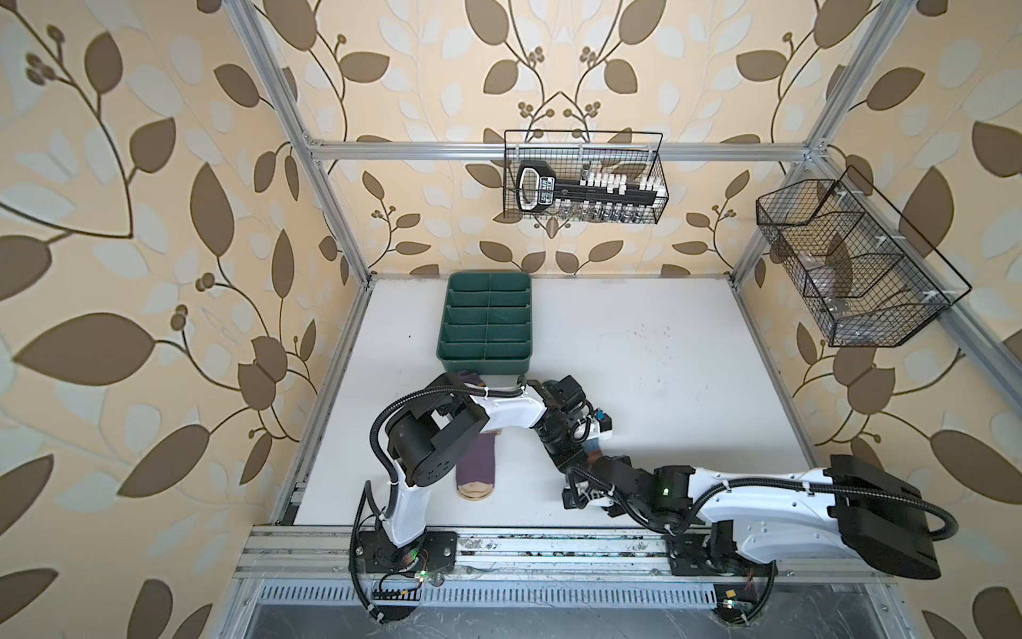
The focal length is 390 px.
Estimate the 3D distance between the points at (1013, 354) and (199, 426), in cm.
124.4
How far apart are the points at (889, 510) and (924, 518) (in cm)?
3.3
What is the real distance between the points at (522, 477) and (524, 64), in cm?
86.5
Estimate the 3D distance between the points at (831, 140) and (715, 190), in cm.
25.0
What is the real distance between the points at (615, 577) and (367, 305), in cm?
93.5
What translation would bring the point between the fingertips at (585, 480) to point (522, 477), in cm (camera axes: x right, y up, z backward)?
-13.2, 0.4, -0.7
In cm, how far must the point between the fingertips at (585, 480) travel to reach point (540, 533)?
13.9
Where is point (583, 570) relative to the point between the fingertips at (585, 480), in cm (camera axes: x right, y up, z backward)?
-1.7, -13.2, 9.1
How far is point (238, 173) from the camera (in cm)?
74.3
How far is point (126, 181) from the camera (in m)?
0.538
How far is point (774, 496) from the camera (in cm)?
48.9
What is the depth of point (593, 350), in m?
1.059
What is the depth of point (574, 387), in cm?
76.5
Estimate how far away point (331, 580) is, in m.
0.729
